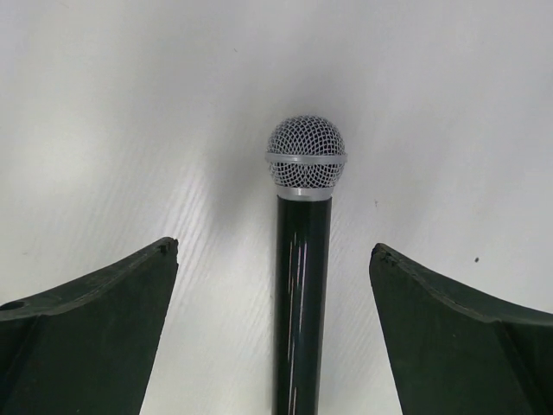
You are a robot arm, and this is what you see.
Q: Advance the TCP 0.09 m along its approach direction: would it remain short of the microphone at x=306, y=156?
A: no
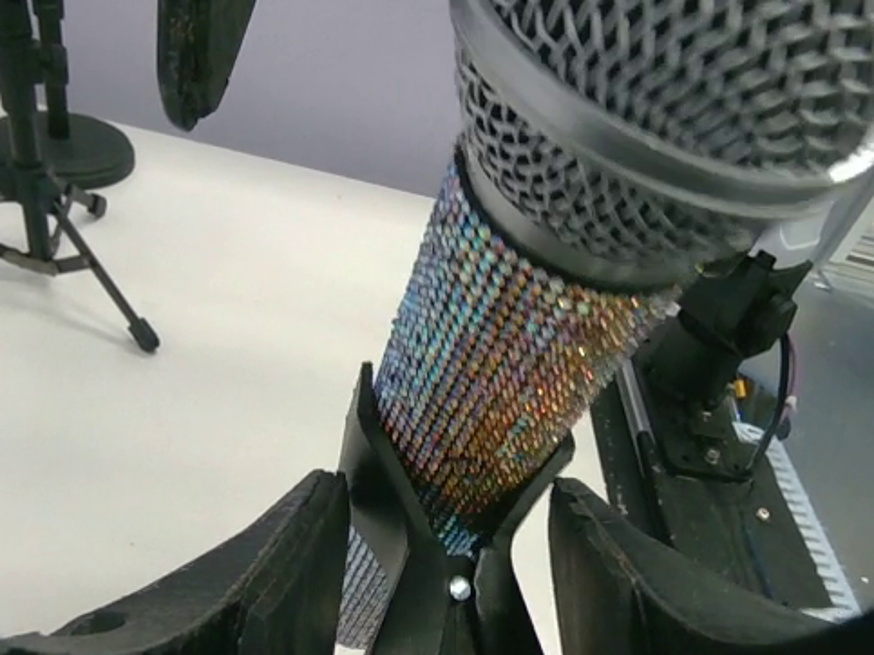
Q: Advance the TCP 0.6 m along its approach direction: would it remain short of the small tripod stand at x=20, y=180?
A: no
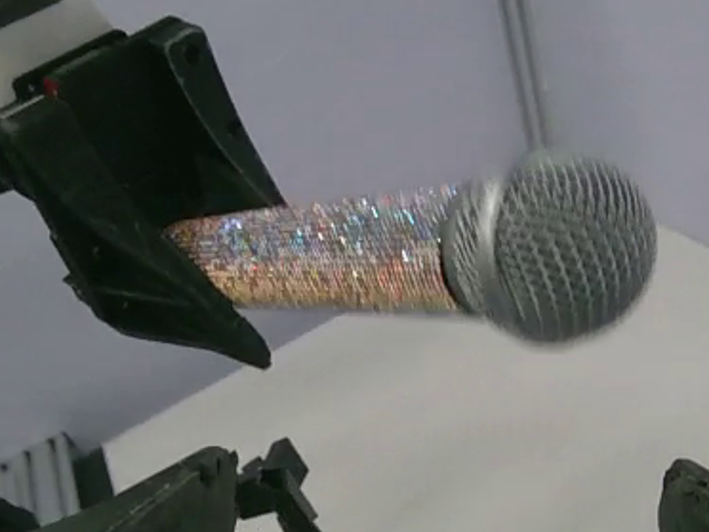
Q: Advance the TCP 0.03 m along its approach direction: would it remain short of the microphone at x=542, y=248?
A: yes
